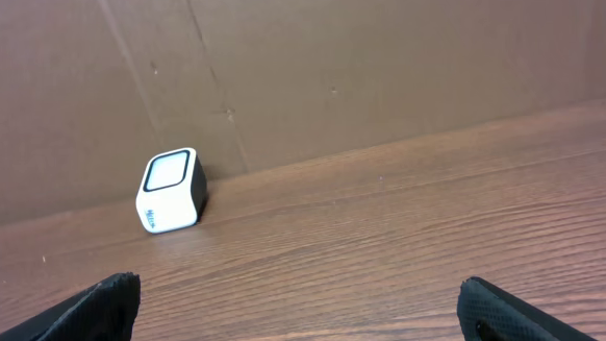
the point at (519, 195) camera distance = 40.5 centimeters
the point at (241, 250) distance to camera = 43.8 centimeters
proximity winner the point at (19, 306) vs the point at (297, 93) = The point at (19, 306)
farther from lens, the point at (294, 1) or the point at (143, 311) = The point at (294, 1)
the point at (459, 195) range from camera = 43.3 centimeters
